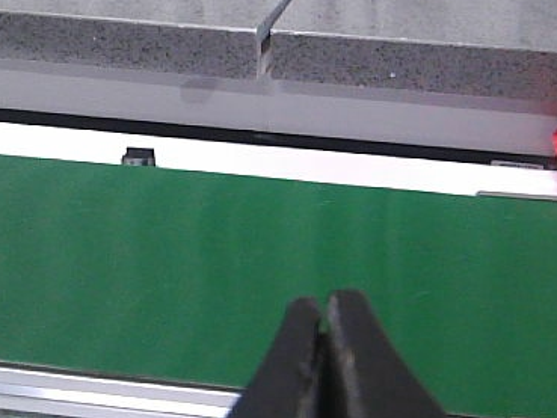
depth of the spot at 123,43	55.2 cm
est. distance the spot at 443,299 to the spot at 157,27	32.9 cm
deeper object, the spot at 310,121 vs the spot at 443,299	The spot at 310,121
